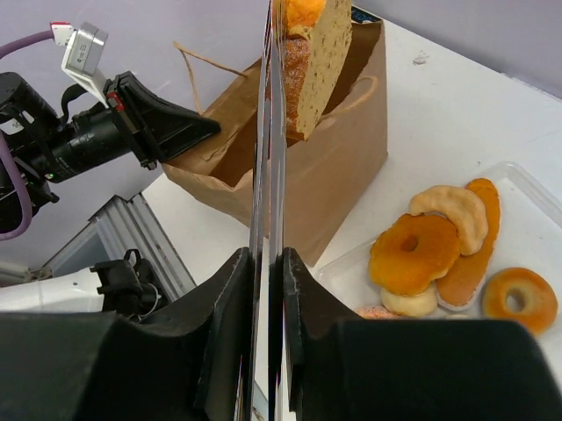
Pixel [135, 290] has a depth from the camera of 61.0 cm.
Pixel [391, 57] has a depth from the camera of 73.5 cm.
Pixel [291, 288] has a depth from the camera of 9.7 cm.
